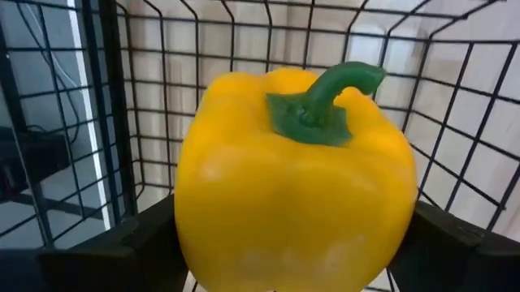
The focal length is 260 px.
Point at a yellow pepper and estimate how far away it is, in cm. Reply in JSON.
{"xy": [295, 185], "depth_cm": 6.6}
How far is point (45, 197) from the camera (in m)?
0.284
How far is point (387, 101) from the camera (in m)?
0.206
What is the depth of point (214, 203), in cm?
6.7
